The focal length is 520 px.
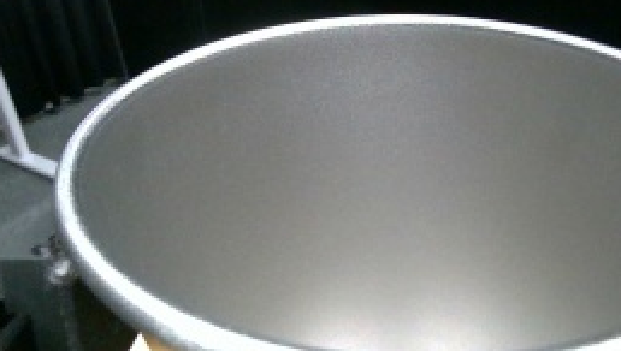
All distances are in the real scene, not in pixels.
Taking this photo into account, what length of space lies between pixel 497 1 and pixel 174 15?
89.8 cm

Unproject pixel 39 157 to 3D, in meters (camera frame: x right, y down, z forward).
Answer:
(-0.953, -0.066, 1.873)

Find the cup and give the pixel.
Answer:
(422, 251)

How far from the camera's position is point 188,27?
61.53 inches

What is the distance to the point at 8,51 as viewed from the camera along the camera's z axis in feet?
6.933

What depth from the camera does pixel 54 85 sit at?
2311mm

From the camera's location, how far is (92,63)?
242.4 centimetres

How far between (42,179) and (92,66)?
79.5 cm

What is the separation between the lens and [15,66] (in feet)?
7.072

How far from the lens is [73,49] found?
2.308 m

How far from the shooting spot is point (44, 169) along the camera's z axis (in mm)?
1813

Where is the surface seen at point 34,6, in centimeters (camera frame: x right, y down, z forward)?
(-111.8, -69.1, 211.5)

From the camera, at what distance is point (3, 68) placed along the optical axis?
211.7cm
